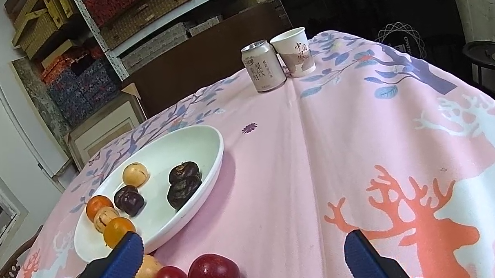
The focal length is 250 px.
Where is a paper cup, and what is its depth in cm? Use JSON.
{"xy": [291, 45], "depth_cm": 41.4}
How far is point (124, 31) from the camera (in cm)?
106.8
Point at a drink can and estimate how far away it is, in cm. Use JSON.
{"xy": [260, 60], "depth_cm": 43.0}
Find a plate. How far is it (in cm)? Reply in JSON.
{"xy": [198, 144], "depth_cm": 36.6}
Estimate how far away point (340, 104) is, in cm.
29.4
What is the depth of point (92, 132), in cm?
130.4
